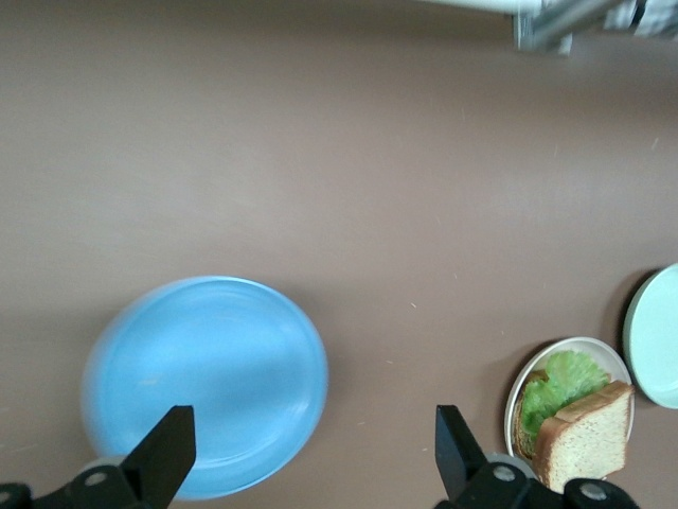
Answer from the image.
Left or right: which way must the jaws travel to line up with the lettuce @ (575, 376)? I'd say right.
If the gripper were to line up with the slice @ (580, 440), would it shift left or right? Going by the photo, right.
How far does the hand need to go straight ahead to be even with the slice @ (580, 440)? Approximately 25 cm.
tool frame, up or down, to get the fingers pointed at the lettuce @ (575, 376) You'd move down.
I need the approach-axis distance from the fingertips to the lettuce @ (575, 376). 31 cm from the fingertips.
